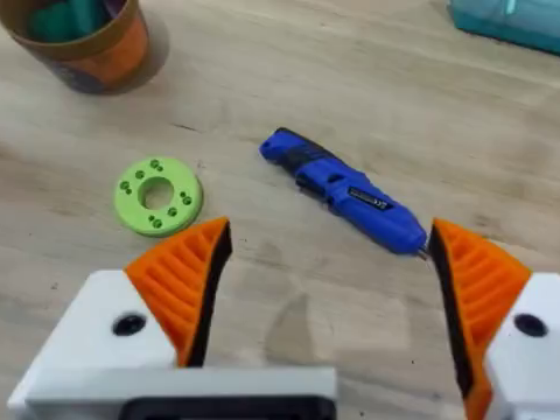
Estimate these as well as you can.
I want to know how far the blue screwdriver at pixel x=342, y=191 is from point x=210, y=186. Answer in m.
~0.155 m
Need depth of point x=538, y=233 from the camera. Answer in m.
~0.475 m
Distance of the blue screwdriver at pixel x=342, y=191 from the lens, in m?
~0.451 m
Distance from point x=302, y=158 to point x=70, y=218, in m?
~0.265 m
